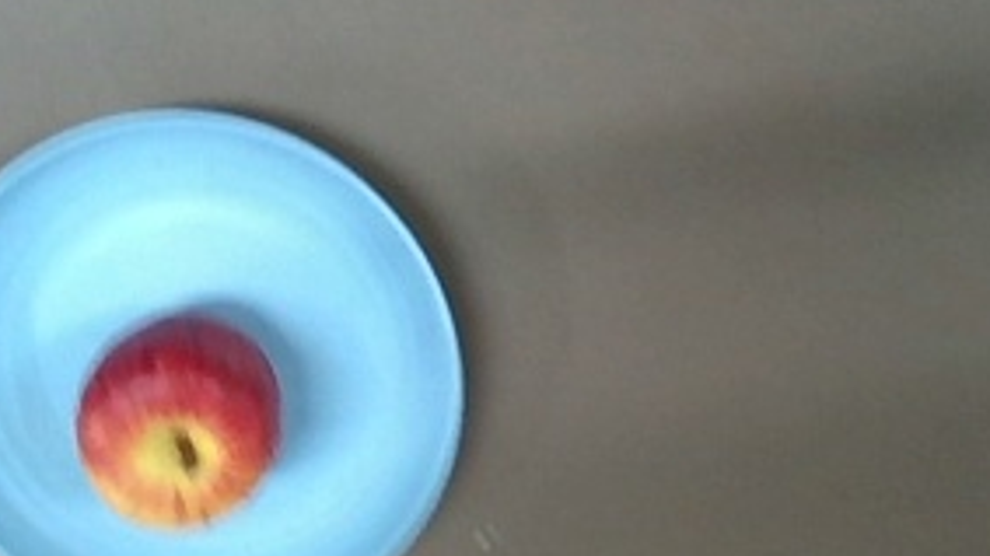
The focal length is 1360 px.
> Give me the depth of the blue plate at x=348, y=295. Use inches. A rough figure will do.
20in
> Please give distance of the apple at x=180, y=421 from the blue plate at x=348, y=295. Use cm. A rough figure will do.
8cm
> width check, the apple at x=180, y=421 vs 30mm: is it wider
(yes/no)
yes
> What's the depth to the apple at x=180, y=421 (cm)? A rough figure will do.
45cm
